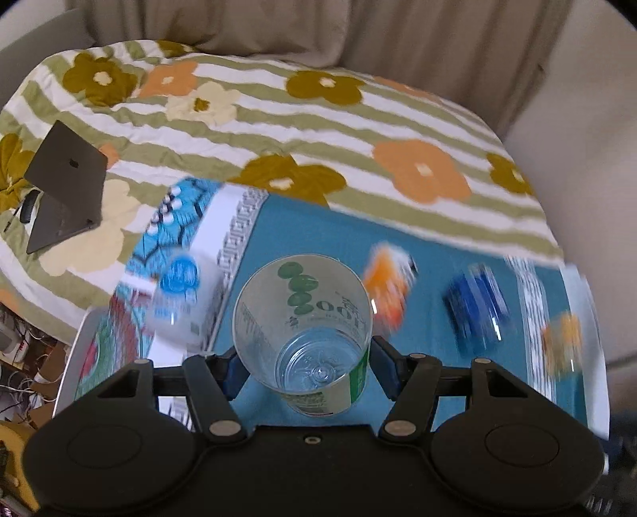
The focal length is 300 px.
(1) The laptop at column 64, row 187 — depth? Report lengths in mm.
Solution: I'd say 430 millimeters.
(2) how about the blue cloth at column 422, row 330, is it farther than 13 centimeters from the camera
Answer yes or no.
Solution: Yes
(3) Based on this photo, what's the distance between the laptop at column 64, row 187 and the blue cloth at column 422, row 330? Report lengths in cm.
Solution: About 69.0 centimeters.
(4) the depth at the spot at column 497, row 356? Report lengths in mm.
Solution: About 312 millimeters from the camera.
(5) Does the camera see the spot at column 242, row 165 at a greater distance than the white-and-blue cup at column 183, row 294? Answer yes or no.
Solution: Yes
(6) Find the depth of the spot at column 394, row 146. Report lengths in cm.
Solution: 76.3 centimeters or so.
